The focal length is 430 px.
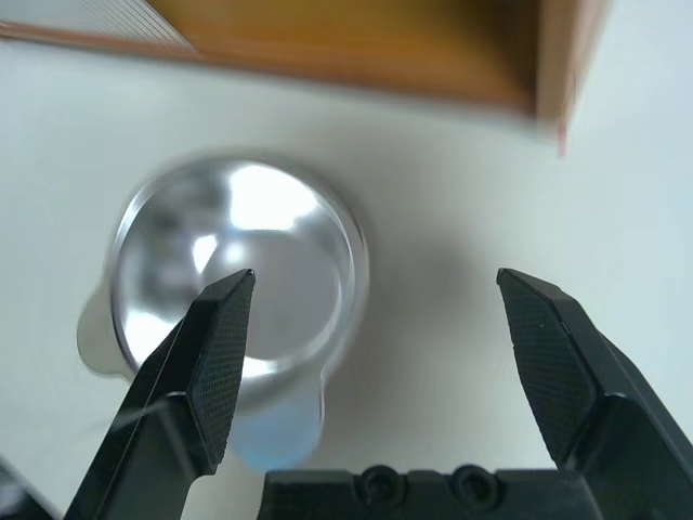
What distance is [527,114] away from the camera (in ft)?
0.641

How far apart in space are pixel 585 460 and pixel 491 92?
173 mm

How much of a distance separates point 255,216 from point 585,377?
0.177 metres

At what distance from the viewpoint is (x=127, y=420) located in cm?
6.4

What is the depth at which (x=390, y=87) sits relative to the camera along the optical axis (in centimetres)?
22.2

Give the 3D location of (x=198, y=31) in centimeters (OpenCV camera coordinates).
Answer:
(-9.2, -14.8, 27.4)

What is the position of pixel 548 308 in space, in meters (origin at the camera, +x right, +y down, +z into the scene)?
(0.041, 0.010, 0.084)

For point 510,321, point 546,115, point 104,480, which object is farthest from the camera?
point 546,115

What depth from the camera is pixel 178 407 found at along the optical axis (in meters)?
0.068

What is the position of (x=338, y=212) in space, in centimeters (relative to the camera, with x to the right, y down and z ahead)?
(-0.1, -2.3, 20.7)

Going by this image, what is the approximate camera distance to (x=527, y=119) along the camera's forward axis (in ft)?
0.641

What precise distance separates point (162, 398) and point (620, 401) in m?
0.072

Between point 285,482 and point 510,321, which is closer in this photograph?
point 285,482

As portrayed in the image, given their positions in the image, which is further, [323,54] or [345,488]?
[323,54]

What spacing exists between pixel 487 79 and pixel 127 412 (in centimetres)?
20.2

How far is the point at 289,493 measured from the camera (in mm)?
60

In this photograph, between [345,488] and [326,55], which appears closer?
[345,488]

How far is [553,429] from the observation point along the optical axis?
8.0cm

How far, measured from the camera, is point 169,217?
219 millimetres

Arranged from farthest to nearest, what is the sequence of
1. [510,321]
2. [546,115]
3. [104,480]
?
[546,115], [510,321], [104,480]

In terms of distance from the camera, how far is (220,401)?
80 mm

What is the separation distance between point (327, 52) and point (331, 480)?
228 mm

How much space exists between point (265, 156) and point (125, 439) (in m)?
0.188
